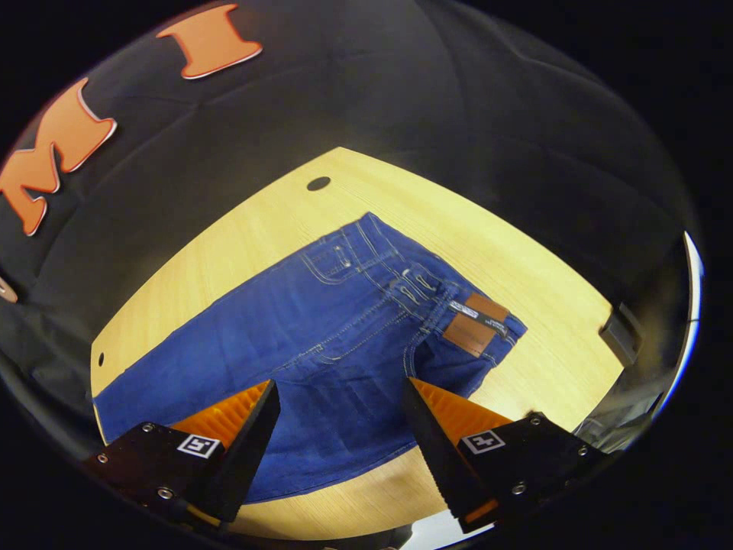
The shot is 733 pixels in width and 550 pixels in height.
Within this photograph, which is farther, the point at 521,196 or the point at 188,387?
the point at 521,196

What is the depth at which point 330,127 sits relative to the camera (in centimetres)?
52.1

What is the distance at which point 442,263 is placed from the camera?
28.9 centimetres

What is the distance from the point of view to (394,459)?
163 millimetres

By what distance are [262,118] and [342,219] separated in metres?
0.33

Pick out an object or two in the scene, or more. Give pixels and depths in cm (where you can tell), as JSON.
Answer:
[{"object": "wooden table", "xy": [531, 276], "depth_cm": 26.3}, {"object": "dark clamp-like fitting", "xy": [620, 336]}]

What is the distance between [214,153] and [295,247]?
0.31m

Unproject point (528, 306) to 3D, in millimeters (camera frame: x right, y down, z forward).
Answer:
(194, 40, 241)

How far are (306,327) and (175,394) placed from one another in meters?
0.26

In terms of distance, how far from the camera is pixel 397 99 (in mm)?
492

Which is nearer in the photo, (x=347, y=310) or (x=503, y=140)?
(x=347, y=310)

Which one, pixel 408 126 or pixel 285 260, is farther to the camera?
pixel 408 126

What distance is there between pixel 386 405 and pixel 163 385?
362 millimetres

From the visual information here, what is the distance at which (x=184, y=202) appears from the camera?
407mm

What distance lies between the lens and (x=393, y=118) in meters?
0.54

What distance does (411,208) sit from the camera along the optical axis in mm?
377

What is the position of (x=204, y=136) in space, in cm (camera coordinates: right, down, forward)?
(-30.4, -31.8, 32.5)

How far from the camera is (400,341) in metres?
0.23
